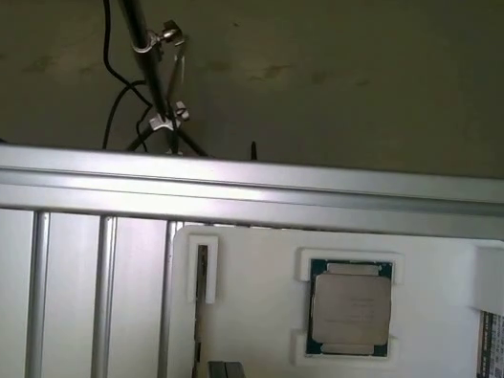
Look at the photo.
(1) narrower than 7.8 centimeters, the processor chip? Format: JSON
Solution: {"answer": true}
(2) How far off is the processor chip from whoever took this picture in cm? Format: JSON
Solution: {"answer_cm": 20.2}
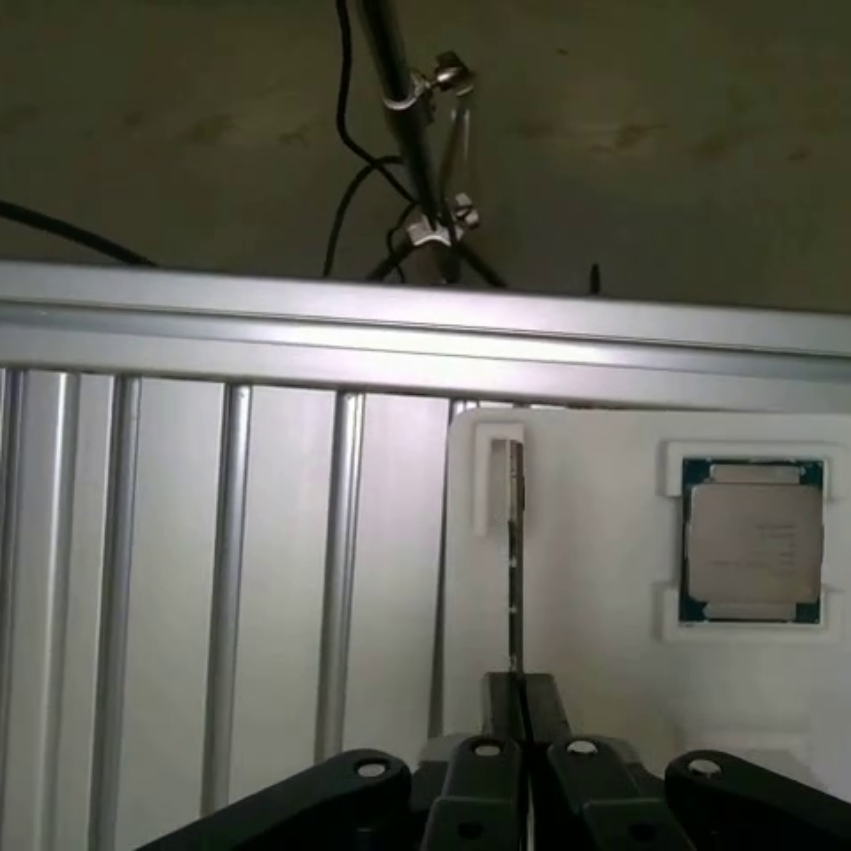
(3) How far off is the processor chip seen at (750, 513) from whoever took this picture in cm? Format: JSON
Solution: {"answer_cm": 22.1}
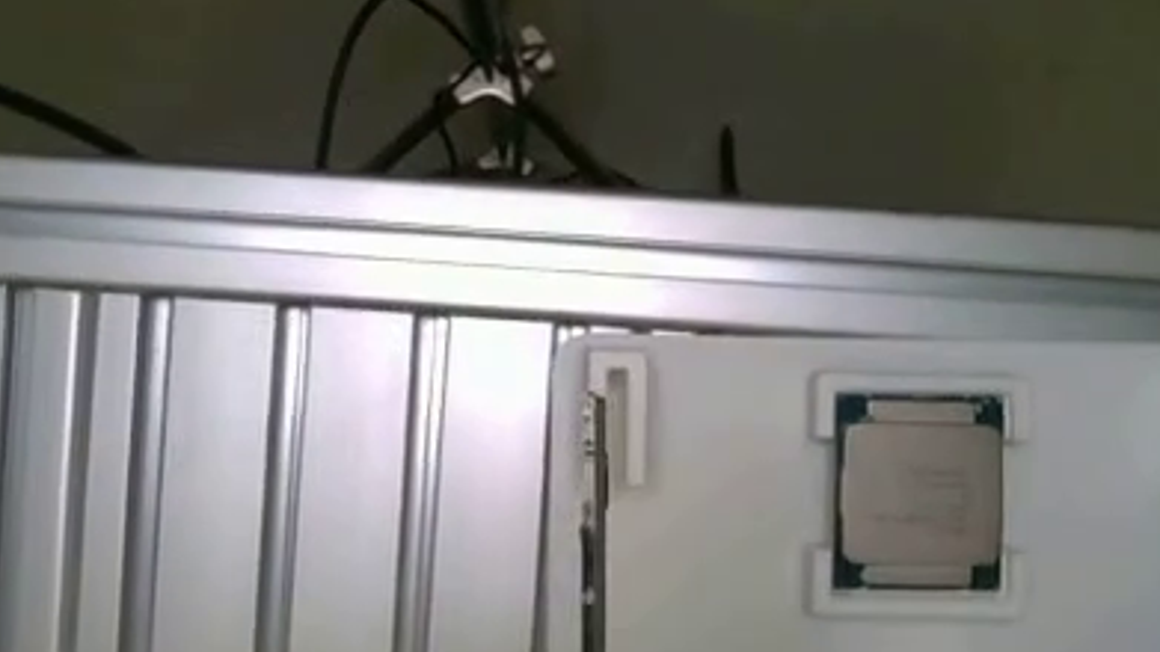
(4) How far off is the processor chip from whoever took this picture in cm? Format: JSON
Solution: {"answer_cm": 31.0}
